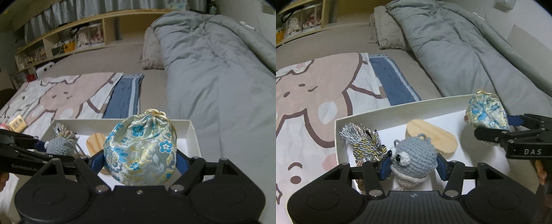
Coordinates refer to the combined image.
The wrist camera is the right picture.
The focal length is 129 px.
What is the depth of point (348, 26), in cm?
58.9
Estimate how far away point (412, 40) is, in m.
0.42
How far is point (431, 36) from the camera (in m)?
0.39
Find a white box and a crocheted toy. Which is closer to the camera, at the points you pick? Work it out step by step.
White box: at (396, 110), depth ≈ 20.4 cm
Crocheted toy: at (414, 159), depth ≈ 11.9 cm
Depths: 11.9 < 20.4
Closer: crocheted toy
